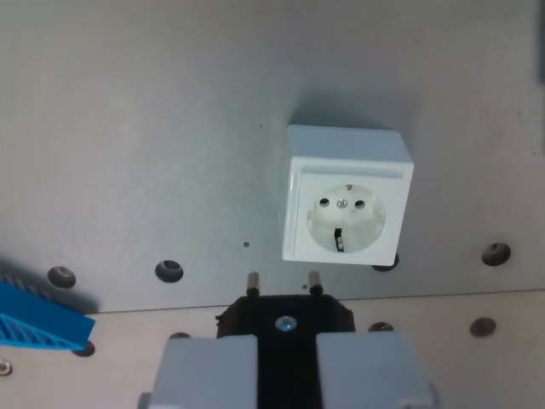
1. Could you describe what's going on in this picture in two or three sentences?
A gripper with pale grey fingers holds a black power plug, its pins pointing towards a white socket. The socket sits on a grey surface that meets a paler one, with dark round holes on both. Part of a bright blue object shows at the left edge.
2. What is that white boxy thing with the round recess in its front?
It is an electrical power socket.
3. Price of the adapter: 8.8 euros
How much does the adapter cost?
The adapter costs 8.8 euros.
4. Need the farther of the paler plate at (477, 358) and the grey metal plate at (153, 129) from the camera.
paler plate
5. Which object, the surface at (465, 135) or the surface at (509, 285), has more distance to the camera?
surface at (509, 285)
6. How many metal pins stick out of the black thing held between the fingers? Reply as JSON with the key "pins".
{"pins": 2}
